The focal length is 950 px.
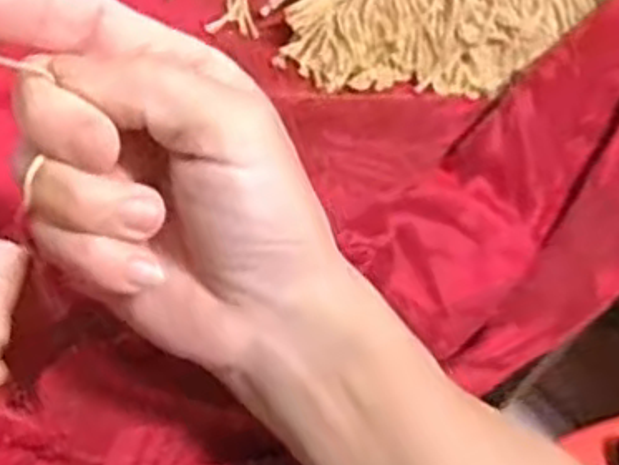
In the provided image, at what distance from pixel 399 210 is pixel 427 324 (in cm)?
5.5

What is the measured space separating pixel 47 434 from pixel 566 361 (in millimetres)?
960

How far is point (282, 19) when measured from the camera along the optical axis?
0.485 meters

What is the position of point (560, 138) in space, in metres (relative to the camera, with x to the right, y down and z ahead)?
(0.113, -0.041, 0.464)

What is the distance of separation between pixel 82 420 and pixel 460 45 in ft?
0.854

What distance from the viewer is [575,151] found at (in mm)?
465

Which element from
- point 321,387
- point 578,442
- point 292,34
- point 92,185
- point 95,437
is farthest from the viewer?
point 578,442

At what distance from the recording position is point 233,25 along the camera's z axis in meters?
0.490

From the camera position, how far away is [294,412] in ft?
1.028

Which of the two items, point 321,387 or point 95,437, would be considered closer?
point 321,387

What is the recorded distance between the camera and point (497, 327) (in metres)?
0.438

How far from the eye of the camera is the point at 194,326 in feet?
0.957

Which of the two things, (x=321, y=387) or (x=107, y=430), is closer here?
(x=321, y=387)

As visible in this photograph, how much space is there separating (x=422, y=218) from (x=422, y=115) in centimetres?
6.1

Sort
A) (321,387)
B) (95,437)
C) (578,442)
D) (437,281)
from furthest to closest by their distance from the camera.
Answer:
(578,442) → (437,281) → (95,437) → (321,387)

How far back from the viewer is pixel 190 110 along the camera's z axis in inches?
10.56

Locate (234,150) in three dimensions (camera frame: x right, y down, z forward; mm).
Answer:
(-21, -23, 269)

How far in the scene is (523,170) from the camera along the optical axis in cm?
45.3

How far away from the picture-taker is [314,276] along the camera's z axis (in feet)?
0.944

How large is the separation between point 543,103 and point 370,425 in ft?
0.677

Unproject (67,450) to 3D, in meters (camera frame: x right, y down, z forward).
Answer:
(-0.093, 0.084, 0.352)

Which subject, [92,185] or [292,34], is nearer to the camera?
[92,185]

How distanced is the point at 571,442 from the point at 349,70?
0.449 m
